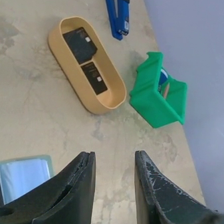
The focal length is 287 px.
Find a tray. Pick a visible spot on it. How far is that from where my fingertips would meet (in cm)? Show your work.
Where the fingertips would meet: pixel (114, 158), depth ≈ 14.8 cm
Tray: pixel (62, 56), depth ≈ 50.8 cm
Forward = object depth - fingertip depth = 50.8 - 14.8 = 36.0 cm
Right of the fingertips ≈ -11.1 cm
Down from the fingertips ≈ -11.9 cm
Distance = √(forward² + right² + down²) = √(36.0² + (-11.1)² + (-11.9)²) = 39.5 cm
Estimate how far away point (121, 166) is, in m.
0.566
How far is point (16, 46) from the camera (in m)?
0.465
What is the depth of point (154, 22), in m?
0.918
